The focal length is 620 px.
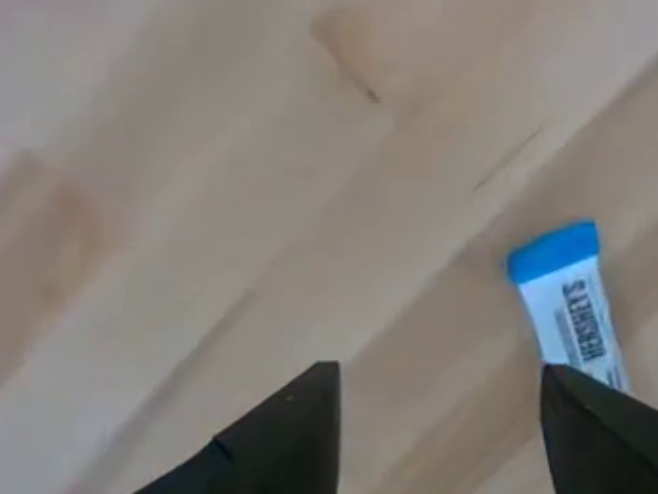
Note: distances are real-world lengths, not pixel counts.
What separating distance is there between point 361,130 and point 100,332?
0.12 m

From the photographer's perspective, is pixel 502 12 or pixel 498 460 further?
pixel 498 460

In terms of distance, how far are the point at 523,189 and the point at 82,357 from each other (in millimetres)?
172

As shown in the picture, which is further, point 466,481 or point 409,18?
point 466,481

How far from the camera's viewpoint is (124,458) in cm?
24.6

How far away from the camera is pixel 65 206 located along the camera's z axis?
222 mm

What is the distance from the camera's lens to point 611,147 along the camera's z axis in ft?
0.69

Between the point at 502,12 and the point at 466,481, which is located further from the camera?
the point at 466,481

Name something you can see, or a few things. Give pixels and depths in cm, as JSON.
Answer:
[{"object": "blue-and-white bar", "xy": [573, 306], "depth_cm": 21.5}]

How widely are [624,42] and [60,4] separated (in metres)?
0.18

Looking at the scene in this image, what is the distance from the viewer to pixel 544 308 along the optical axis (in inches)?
8.46

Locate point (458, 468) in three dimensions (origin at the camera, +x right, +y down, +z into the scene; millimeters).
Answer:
(53, 90, 244)

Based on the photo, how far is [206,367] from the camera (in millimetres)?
235

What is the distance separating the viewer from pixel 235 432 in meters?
0.08

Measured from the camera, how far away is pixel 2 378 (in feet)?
0.78

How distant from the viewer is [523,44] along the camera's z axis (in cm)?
20.4

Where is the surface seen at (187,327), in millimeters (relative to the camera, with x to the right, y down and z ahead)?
(-51, 30, 232)

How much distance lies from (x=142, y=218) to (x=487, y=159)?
0.400ft
